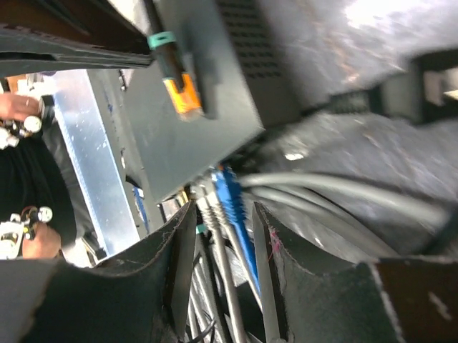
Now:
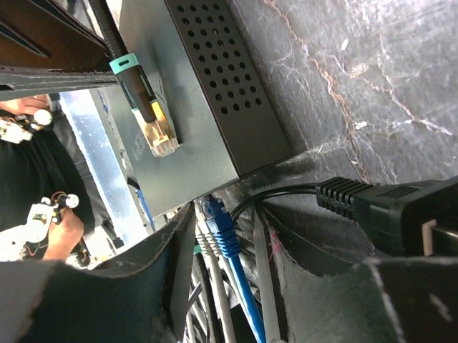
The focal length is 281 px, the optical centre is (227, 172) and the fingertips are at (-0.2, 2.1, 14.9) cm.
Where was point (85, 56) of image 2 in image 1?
[122, 38]
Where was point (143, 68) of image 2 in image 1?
[178, 45]
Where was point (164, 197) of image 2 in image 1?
[175, 173]
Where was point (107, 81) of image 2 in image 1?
[137, 63]
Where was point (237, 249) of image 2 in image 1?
[243, 217]
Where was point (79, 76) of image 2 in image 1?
[116, 55]
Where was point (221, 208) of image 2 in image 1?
[232, 179]
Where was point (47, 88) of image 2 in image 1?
[85, 64]
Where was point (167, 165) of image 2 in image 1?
[183, 139]
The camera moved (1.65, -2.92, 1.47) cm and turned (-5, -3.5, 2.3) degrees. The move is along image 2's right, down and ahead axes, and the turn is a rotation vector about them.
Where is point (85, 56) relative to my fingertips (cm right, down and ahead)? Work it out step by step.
Same point in image 1: (122, 38)
Lens distortion: small
Without the rotation = (122, 38) rotated by (5, 3.5, -2.3) degrees = (131, 14)
Parallax in x = 131 - 85 = 46 px
Pixels from centre = 131 - 227 = -96 px
Depth = (focal length * move right - pixels from centre * move ahead) / parallax = (281 * 1.65 - (-96) * 1.47) / 46 = (463.65 - (-141.12)) / 46 = 604.77 / 46 = 13.1 cm
Right of the camera = (x - centre x) * depth / focal length = (85 - 227) * 13.1 / 281 = -6.6 cm
Down from the camera = (y - centre y) * depth / focal length = (56 - 172) * 13.1 / 281 = -5.4 cm
From the fingertips = (right, down, depth) - fingertips = (-6.6, -5.4, 13.1) - (-0.2, 2.1, 14.9) = (-6.4, -7.5, -1.8) cm
Between the fingers? no
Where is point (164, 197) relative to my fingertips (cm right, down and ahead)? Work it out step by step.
Same point in image 1: (175, 173)
Lens distortion: small
Without the rotation = (175, 173) rotated by (5, 3.5, -2.3) degrees = (192, 150)
Parallax in y = 150 - 197 = -47 px
Pixels from centre = 150 - 172 = -22 px
Depth = (focal length * move down - pixels from centre * move ahead) / parallax = (281 * (-2.92) - (-22) * 1.47) / (-47) = (-820.52 - (-32.34)) / (-47) = -788.18 / (-47) = 16.8 cm
Right of the camera = (x - centre x) * depth / focal length = (164 - 227) * 16.8 / 281 = -3.8 cm
Down from the camera = (y - centre y) * depth / focal length = (197 - 172) * 16.8 / 281 = 1.5 cm
From the fingertips = (right, down, depth) - fingertips = (-3.8, 1.5, 16.8) - (-0.2, 2.1, 14.9) = (-3.6, -0.6, 1.9) cm
Between the fingers? no
